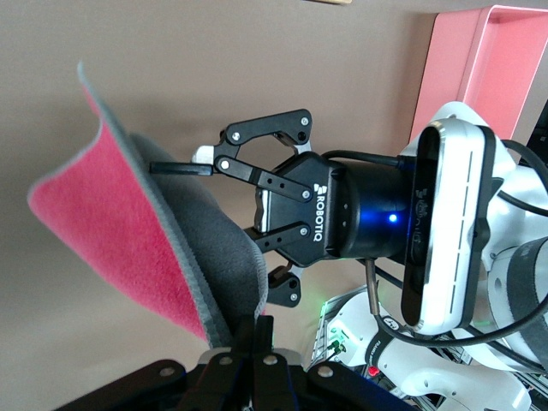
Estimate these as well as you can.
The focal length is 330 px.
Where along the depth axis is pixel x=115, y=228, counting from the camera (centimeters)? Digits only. 22.4
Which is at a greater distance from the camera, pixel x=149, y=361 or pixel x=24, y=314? pixel x=149, y=361
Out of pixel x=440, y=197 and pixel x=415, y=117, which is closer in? pixel x=440, y=197
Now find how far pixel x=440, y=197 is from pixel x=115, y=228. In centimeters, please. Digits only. 20.7
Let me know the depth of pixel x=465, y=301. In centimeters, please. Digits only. 19.9
